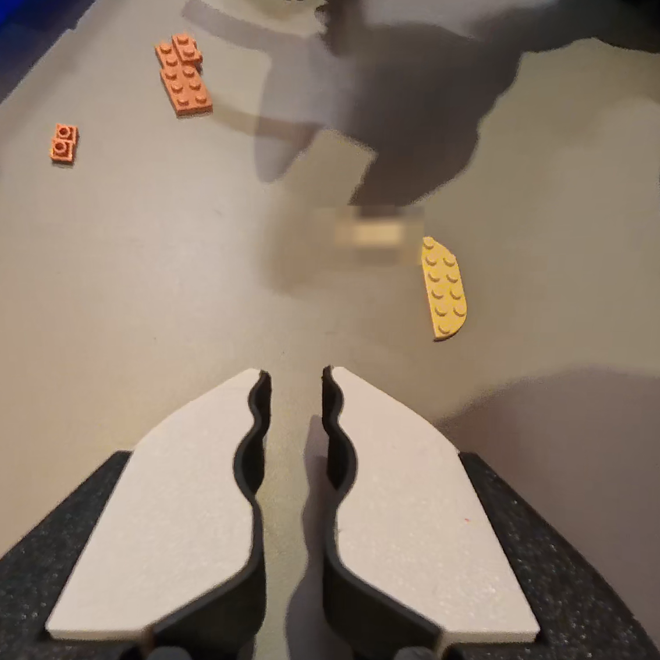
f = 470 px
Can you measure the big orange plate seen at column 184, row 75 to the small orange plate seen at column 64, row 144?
around 6.6 cm
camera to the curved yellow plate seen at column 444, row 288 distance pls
around 20.1 cm
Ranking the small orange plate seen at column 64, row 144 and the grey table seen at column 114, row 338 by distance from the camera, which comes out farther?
the small orange plate
